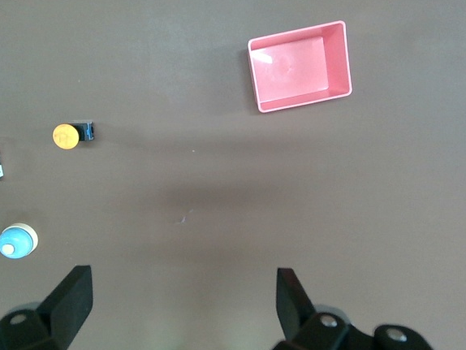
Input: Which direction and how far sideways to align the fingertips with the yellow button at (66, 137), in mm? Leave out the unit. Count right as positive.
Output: -204
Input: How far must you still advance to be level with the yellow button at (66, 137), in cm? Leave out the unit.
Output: 32.6
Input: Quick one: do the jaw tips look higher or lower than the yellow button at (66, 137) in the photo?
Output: lower
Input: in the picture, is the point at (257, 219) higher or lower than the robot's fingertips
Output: higher
